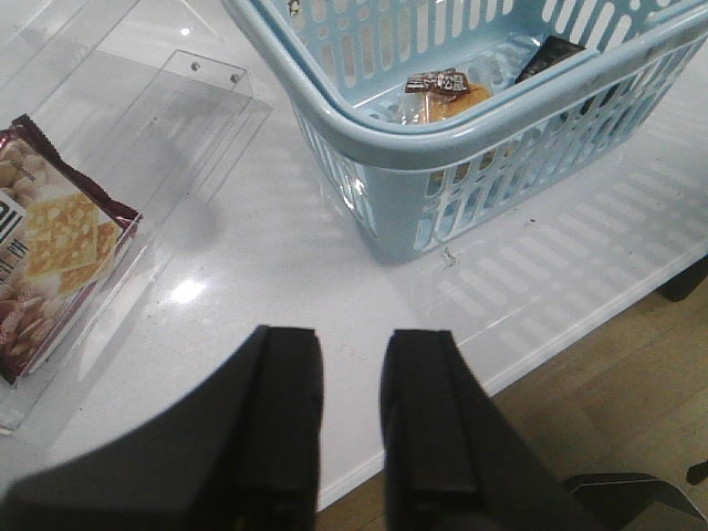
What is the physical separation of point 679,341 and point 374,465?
1.09m

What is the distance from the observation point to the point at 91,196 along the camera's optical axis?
1.334 ft

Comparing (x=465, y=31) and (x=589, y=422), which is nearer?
(x=465, y=31)

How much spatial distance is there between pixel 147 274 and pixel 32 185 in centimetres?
11.0

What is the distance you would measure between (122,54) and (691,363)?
1.22 metres

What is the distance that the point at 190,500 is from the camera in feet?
0.20

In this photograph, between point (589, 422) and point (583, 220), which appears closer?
point (583, 220)

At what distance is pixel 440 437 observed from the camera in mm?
80

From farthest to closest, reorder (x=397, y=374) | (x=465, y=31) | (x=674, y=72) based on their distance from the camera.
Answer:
(x=465, y=31) > (x=674, y=72) > (x=397, y=374)

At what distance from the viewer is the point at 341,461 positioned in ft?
1.19

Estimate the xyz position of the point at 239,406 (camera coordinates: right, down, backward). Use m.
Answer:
(-0.018, 0.025, -0.083)

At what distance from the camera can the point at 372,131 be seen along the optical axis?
0.842ft

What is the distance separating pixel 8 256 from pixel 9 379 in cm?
9.1

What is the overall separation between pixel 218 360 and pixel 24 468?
14.4 cm

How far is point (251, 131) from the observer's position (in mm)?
509

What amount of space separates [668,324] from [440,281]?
1.02m

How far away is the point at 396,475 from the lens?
81 mm

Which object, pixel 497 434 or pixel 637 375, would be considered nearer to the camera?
pixel 497 434

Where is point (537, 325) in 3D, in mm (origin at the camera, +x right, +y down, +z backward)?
(133, 62, -399)

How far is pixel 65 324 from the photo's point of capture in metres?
0.41

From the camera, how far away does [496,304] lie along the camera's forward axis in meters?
0.41

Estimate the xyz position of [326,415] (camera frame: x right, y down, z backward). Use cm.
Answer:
(-1.9, 12.1, -37.7)

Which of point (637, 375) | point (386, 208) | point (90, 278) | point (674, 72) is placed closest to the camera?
point (386, 208)
